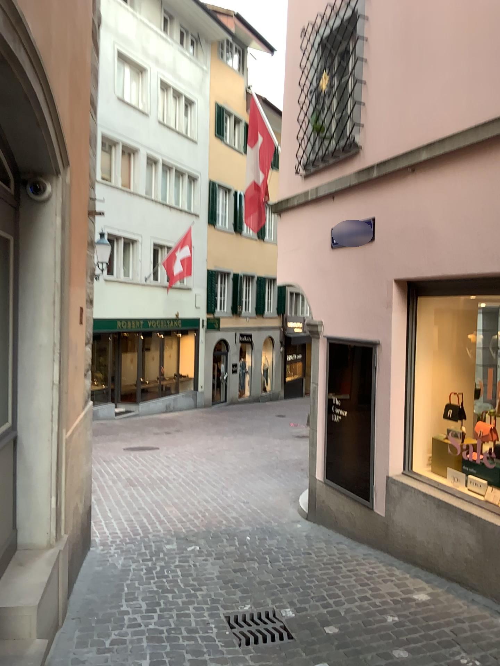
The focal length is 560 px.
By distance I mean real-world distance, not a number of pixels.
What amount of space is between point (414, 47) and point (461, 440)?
10.7ft

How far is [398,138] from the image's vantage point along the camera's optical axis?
4.81 meters

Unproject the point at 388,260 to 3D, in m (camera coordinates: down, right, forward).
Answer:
(-0.64, 1.23, 4.99)

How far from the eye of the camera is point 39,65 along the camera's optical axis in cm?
273

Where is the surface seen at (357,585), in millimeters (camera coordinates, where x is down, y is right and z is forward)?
(1917, 796, 4191)

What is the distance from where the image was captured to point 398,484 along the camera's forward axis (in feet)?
15.7

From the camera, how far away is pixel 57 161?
3.31 metres

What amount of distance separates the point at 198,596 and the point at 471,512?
2.10 metres

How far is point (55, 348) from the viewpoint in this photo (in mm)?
3508

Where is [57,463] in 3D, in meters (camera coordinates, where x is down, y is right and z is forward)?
(0.84, -1.22, 3.52)

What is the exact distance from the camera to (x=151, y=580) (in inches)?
170

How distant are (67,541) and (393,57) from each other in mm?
4706

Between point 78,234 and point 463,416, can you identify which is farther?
point 463,416

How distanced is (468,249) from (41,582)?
140 inches

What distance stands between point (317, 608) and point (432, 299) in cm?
256

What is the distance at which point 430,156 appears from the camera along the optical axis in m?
4.39

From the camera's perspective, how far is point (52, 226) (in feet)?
11.3

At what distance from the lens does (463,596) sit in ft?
13.0

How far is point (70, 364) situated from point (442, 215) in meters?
2.99
